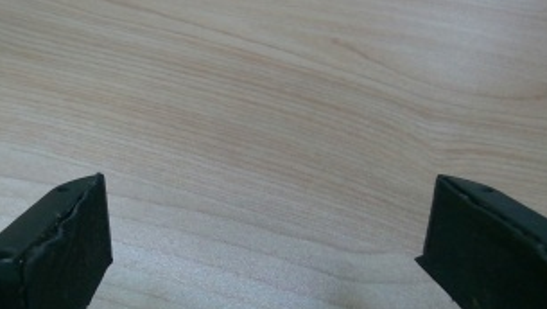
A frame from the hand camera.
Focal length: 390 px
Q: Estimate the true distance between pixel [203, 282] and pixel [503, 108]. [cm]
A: 14.4cm
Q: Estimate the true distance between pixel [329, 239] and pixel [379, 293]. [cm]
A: 2.3cm
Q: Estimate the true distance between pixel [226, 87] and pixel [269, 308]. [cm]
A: 9.2cm
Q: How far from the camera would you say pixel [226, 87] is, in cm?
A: 16.8cm
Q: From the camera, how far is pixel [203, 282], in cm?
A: 12.6cm
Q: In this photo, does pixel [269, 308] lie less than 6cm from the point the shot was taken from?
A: no
